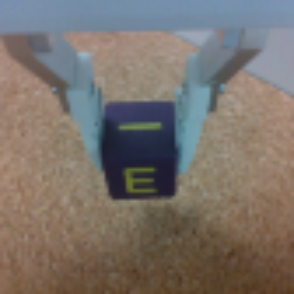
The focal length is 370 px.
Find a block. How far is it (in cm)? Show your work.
Position in the image: (141, 155)
Endpoints: (103, 150), (173, 150)
Apparent span = 173 - 103 = 70 px
Actual span ≈ 3.3 cm
Depth = focal length · actual span / apparent span = 370 · 3.3 / 70 = 17.4 cm
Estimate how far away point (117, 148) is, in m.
0.175
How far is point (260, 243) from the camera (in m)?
0.239
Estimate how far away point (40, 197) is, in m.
0.250
